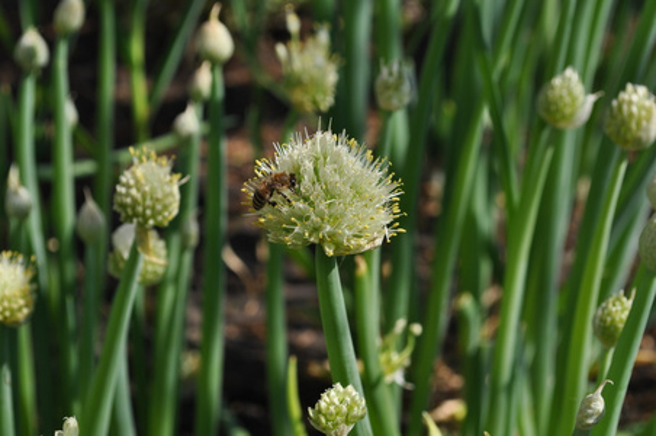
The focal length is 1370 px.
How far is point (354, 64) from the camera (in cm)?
50.3
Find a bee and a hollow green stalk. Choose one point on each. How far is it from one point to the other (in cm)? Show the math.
Bee: at (272, 189), depth ≈ 34.4 cm
Hollow green stalk: at (64, 224), depth ≈ 47.6 cm
Offset across the image ≈ 7.8 cm
Depth offset = 47.6 - 34.4 = 13.2 cm
Straight-line distance = sqrt(offset across the image^2 + depth offset^2) = sqrt(7.8^2 + 13.2^2) = 15.3 cm
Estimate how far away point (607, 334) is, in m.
0.38
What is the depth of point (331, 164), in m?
0.33
